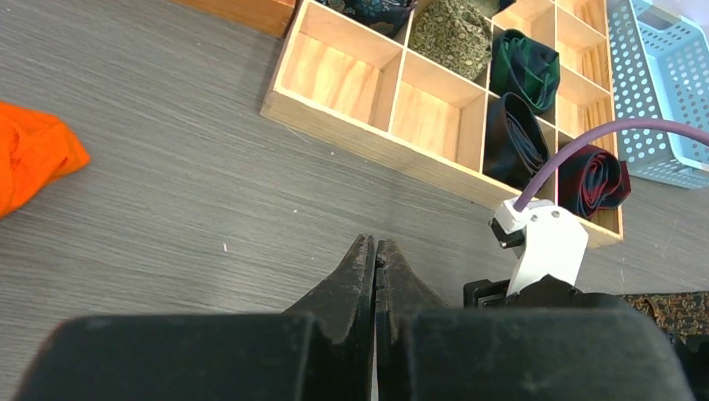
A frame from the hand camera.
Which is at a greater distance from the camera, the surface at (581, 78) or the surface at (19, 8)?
surface at (581, 78)
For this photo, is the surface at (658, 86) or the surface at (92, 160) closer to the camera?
surface at (92, 160)
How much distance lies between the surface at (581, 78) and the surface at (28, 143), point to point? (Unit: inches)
23.8
